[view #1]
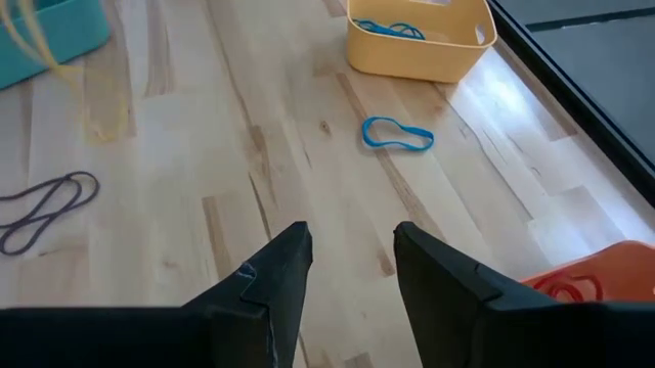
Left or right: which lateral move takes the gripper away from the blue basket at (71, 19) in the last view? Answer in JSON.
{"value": "right"}
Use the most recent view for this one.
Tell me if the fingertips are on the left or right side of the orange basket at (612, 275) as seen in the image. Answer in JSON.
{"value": "left"}
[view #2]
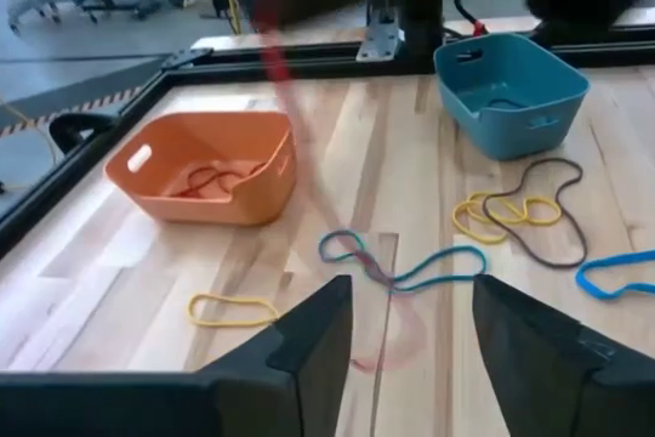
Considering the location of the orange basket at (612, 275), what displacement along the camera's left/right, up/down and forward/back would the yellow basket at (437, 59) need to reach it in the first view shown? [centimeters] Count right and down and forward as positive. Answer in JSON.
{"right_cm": 10, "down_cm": 20, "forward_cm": -9}
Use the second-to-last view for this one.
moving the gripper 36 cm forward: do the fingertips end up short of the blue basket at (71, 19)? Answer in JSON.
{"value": false}
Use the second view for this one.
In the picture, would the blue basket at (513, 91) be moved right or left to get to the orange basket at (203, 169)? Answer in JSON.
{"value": "left"}
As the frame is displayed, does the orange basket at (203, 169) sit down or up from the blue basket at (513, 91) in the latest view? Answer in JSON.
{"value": "down"}
